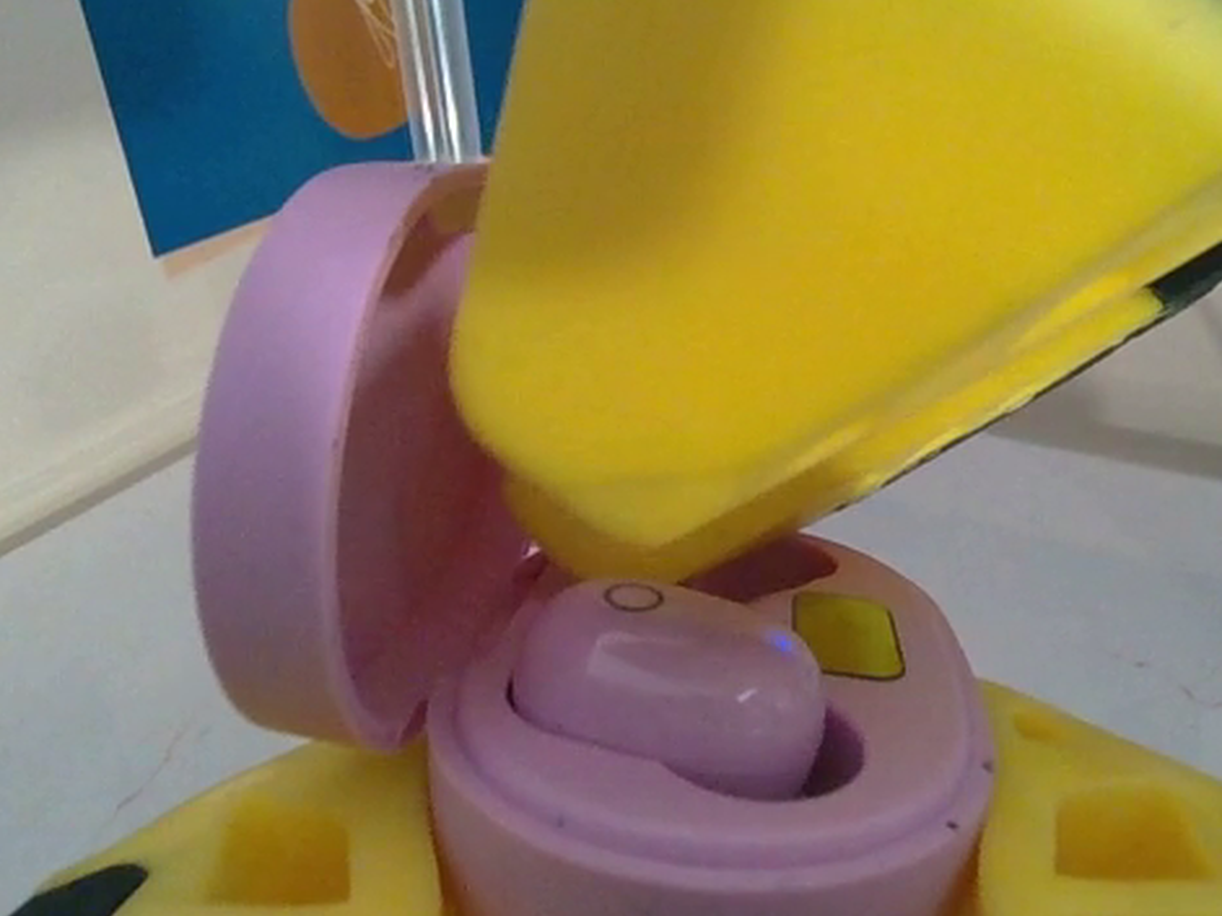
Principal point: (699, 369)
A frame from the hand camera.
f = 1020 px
How is the earbud positioned relative to the camera? Give its x, y, z in centimeters, where the axes are x right, y down, z forward. [-0.2, 2.0, 6.3]
